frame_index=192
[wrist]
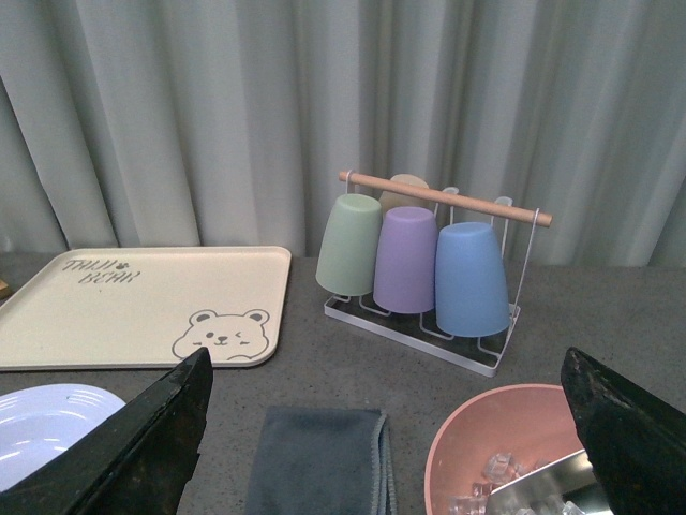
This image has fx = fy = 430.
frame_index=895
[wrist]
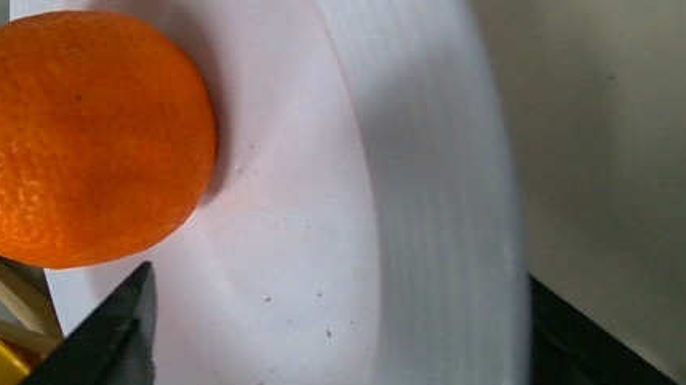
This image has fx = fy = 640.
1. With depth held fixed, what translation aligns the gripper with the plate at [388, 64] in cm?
1.1 right / 3.2 up
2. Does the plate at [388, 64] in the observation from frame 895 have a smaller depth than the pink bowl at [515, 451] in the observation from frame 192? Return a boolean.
True
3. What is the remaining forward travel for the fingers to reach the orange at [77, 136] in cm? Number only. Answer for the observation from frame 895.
5.0
